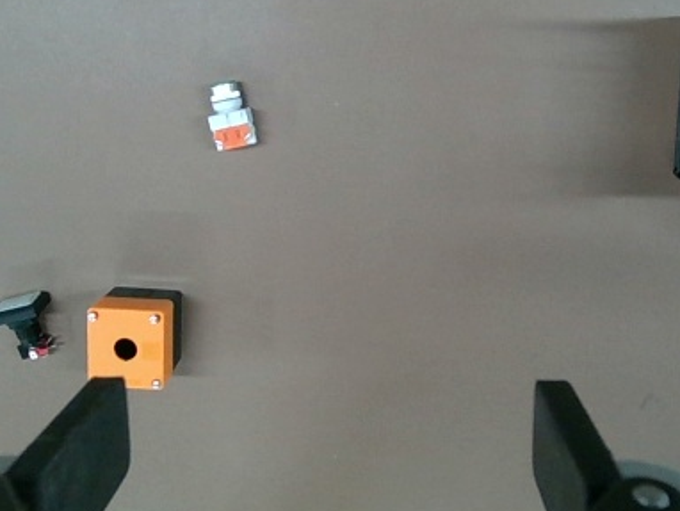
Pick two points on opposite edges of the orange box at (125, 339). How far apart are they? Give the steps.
True size ≈ 8.4 cm
Edges: (88, 339), (180, 339)
Apparent size = 180 − 88 = 92 px
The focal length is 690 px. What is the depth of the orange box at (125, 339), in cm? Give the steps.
Depth = focal length × true size / apparent size = 690 × 8.4 / 92 = 63.0 cm
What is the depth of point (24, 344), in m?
0.68
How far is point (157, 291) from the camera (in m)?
0.70
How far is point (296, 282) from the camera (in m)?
0.70
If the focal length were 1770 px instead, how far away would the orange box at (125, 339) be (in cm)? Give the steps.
Depth = focal length × true size / apparent size = 1770 × 8.4 / 92 = 161.6 cm
